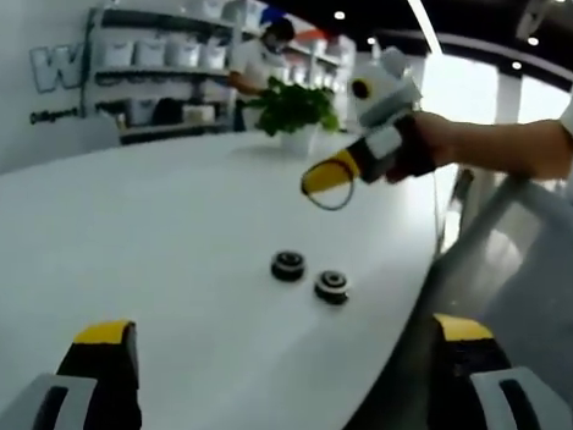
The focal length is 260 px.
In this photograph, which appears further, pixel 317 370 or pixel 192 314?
pixel 192 314

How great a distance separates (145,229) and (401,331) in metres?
0.389

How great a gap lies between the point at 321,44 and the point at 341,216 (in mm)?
3790

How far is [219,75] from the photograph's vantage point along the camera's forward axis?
7.869ft

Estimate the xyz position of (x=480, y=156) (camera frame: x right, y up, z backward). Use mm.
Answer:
(238, 67, -247)

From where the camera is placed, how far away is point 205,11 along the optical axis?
1.804 m

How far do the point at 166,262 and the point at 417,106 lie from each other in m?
0.362

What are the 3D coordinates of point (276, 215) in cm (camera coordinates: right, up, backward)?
(-1.8, -0.1, -47.7)

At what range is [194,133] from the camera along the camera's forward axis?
2.780 m

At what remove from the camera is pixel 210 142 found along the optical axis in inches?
43.96

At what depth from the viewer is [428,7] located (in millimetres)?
2808

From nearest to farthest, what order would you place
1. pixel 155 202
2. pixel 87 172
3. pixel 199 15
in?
pixel 155 202 → pixel 87 172 → pixel 199 15

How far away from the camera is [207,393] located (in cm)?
16.1

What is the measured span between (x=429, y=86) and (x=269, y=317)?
5414 millimetres

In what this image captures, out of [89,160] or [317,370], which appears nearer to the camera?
[317,370]

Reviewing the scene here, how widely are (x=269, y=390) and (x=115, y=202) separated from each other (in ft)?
1.541

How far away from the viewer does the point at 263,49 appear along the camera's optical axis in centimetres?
153.3

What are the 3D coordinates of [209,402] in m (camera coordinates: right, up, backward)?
(-0.057, -0.145, -0.155)

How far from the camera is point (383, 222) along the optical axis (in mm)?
488

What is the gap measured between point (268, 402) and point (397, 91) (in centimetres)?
30.4

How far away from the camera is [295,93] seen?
0.886 meters

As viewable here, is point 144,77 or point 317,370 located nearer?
point 317,370

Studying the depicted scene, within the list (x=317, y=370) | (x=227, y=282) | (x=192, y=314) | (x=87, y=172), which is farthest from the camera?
(x=87, y=172)
